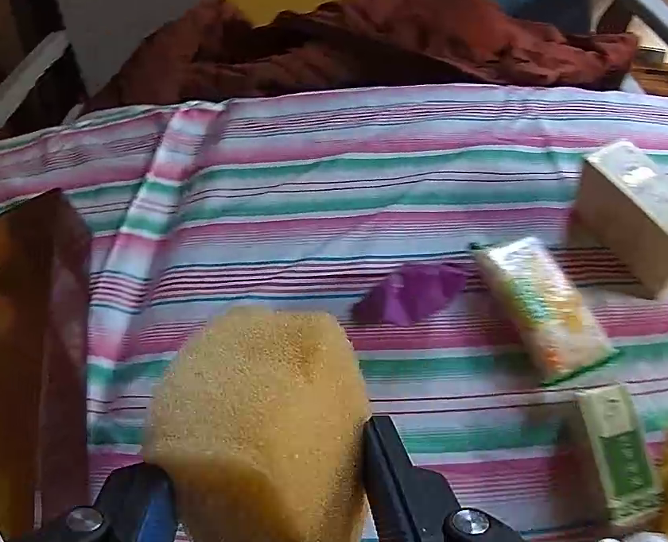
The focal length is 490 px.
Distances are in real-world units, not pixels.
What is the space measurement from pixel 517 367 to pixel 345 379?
0.19m

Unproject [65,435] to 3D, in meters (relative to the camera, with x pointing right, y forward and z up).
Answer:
(-0.147, 0.231, -0.091)

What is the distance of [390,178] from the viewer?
1.236 ft

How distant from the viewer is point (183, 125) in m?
0.47

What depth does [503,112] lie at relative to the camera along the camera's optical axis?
0.42 meters

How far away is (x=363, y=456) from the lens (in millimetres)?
108

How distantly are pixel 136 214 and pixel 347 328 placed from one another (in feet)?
0.70

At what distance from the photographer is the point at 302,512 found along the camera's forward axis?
3.47 inches

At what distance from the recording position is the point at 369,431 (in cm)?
10.8

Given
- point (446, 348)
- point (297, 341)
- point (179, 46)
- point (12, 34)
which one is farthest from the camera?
point (12, 34)

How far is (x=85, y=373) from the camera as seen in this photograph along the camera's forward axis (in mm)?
285

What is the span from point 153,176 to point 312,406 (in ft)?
1.23

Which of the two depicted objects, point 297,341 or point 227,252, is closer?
point 297,341

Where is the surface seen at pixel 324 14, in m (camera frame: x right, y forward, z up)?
(-0.003, 0.544, 0.315)

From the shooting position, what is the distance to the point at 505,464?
231mm

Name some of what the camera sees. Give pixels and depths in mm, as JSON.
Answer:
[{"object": "purple crumpled wrapper", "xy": [409, 296], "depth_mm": 265}]

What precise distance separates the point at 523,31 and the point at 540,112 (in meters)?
0.25

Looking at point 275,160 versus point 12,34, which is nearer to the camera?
point 275,160
